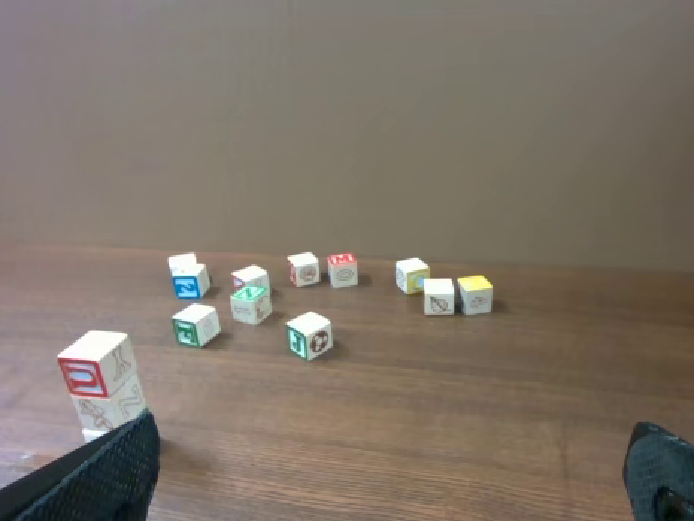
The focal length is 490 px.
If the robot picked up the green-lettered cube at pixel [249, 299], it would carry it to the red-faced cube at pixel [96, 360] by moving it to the left in the frame.
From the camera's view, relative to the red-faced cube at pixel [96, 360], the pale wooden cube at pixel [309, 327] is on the right.
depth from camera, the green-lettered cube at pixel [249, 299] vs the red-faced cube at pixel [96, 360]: farther
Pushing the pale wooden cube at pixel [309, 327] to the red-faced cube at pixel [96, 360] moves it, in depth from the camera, closer
